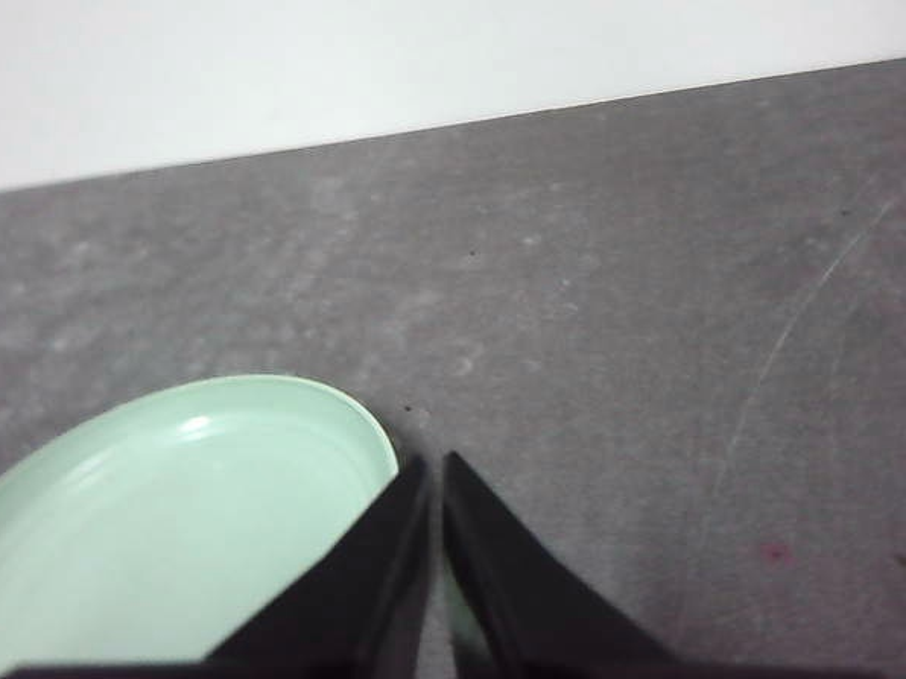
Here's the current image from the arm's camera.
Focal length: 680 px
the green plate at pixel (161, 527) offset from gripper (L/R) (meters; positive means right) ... -0.118
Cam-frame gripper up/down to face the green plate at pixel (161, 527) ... down
